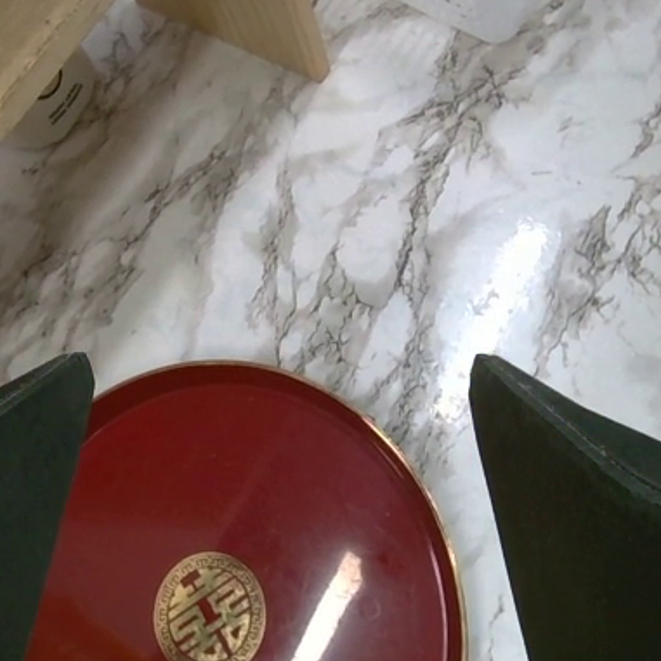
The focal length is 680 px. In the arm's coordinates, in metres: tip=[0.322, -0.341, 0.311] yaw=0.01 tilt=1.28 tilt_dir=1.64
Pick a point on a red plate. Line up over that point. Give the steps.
Red plate: pixel (250, 547)
Spot straight below the gripper: (396, 498)
Offset right in the image ≈ -0.090 m
Offset up in the image ≈ -0.026 m
Image right, in the arm's axes = (cos(yaw), sin(yaw)) = (cos(0.01), sin(0.01)) = (1.000, 0.010)
Image up, in the arm's axes = (-sin(yaw), cos(yaw)) = (-0.010, 1.000)
Move = offset right · image right + offset up · image up = -0.090 · (1.000, 0.010) + (-0.026) · (-0.010, 1.000) = (-0.090, -0.027) m
New position = tip + move = (0.322, -0.341) + (-0.090, -0.027) = (0.232, -0.368) m
Distance to move = √((-0.090)² + (-0.027)²) = 0.094 m
Lined up before the move (within 0.02 m)? 0.094 ≥ 0.02, so no
